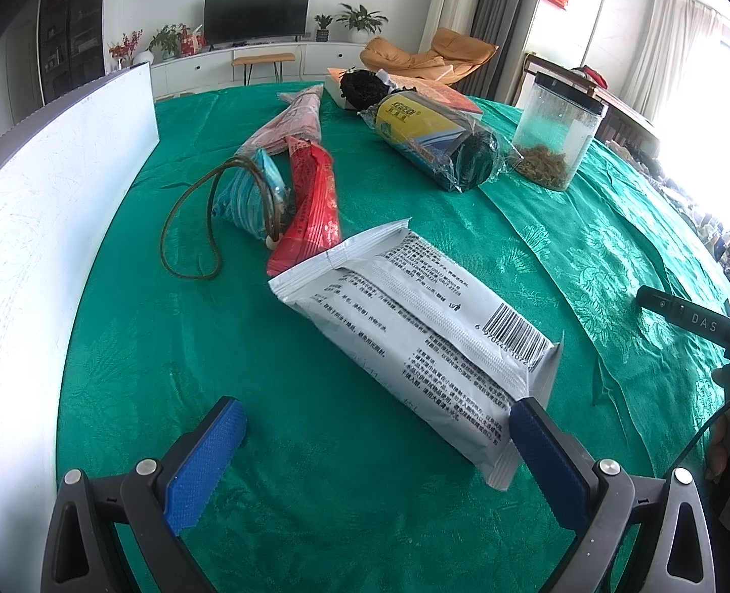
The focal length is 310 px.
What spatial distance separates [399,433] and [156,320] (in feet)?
0.414

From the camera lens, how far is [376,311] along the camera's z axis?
12.4 centimetres

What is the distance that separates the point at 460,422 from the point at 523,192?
24.3cm

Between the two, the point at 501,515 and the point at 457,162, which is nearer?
the point at 501,515

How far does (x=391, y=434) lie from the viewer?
0.369ft

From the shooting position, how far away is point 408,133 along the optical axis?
22.8 cm

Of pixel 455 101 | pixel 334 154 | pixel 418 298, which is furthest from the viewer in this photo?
pixel 455 101

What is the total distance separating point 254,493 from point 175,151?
0.997ft

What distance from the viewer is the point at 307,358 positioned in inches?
5.09

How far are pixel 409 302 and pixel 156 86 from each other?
2966 mm

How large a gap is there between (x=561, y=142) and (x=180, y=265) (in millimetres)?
344

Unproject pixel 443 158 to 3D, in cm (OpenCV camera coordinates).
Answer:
(5.6, -10.1, 20.6)

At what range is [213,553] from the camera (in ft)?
0.238

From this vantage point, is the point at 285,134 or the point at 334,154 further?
the point at 334,154

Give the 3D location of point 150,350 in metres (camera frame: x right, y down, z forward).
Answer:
(-0.101, 0.024, 0.120)

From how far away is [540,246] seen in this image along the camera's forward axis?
206mm

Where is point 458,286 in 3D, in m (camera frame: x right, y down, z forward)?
(0.043, -0.005, 0.141)

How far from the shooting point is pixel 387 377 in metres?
0.114

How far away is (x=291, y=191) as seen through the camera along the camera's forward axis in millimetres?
173

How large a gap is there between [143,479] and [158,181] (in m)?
0.240

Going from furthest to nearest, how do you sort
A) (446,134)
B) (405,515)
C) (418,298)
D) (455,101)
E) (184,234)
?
(455,101) > (446,134) > (184,234) > (418,298) > (405,515)

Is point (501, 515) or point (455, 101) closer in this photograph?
point (501, 515)

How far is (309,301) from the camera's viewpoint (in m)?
0.129
